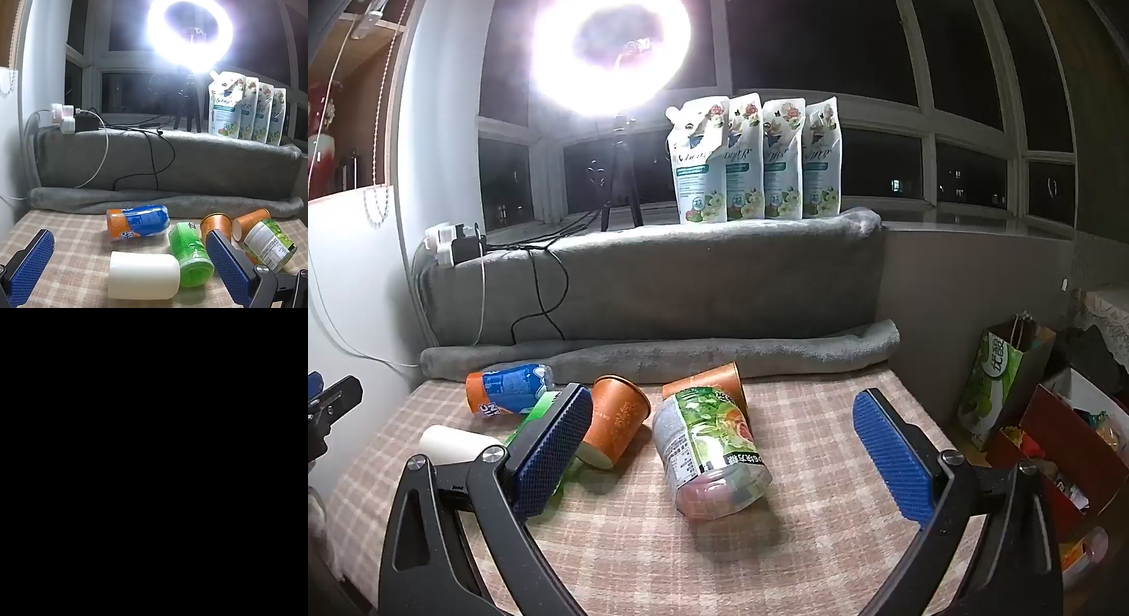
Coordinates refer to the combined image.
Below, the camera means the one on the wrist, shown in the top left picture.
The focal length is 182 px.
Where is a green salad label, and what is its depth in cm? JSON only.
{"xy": [270, 246], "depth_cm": 23.2}
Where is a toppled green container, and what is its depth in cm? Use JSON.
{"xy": [190, 255], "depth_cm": 24.7}
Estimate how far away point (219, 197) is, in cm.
43.6
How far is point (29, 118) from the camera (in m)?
0.467
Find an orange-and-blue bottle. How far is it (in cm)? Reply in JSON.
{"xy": [138, 222], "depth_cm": 34.2}
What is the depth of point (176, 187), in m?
0.461
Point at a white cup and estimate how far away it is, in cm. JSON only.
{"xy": [144, 276], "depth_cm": 21.1}
